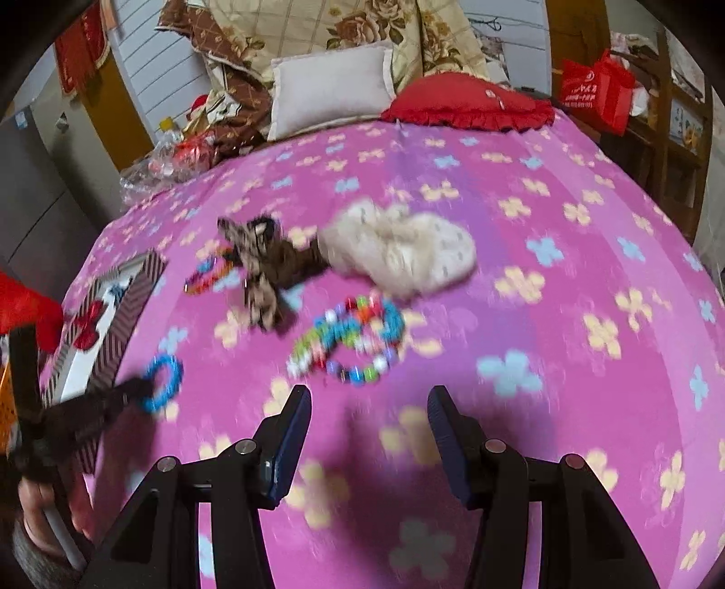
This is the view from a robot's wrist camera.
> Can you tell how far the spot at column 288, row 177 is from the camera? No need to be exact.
41 cm
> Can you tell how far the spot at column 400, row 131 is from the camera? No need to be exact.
45 cm
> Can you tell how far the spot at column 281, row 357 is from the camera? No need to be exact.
21 cm
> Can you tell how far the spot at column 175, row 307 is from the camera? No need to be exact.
28 cm
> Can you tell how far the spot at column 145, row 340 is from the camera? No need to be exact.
26 cm
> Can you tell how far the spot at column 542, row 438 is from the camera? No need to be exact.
13 cm
